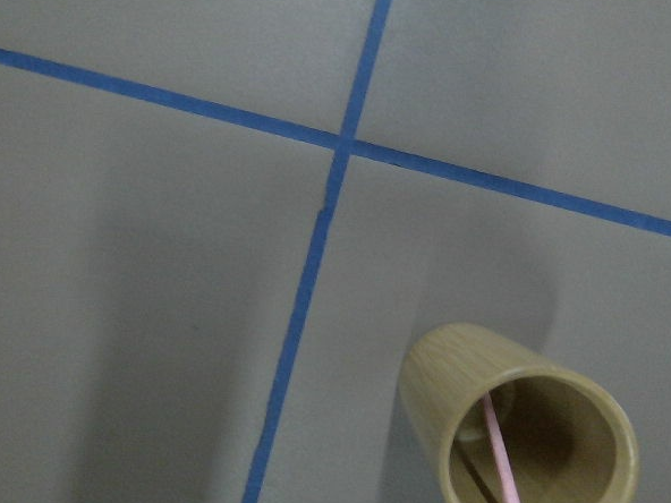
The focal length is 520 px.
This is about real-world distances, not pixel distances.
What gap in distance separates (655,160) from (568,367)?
0.488 feet

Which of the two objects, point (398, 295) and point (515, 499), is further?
point (398, 295)

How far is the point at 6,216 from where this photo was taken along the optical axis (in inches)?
13.08

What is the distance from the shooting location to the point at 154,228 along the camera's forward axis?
0.335m

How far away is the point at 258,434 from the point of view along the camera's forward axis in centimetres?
33.8

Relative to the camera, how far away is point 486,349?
0.255 metres

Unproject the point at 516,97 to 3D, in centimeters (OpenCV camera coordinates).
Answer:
(11.8, -10.0, 34.1)

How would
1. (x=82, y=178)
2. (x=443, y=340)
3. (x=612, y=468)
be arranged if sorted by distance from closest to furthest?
(x=612, y=468), (x=443, y=340), (x=82, y=178)

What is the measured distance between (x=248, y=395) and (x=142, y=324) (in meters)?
0.082

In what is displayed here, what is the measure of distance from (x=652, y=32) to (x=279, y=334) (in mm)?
316

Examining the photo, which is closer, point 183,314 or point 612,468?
point 612,468

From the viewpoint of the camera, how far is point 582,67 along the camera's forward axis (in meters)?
0.342

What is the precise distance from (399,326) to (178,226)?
15.6cm

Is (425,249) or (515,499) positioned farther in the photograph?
(425,249)

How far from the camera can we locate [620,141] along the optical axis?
343 millimetres

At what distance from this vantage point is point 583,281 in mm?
343

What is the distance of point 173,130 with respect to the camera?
0.335 meters

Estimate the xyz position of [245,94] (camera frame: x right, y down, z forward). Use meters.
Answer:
(-0.058, -0.101, 0.336)

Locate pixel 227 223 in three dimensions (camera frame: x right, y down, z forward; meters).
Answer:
(-0.069, -0.018, 0.337)

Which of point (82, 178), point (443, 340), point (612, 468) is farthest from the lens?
point (82, 178)

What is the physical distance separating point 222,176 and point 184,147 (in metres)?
0.030

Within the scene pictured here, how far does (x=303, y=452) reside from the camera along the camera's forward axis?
339 mm

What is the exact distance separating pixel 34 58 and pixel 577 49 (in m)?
0.349
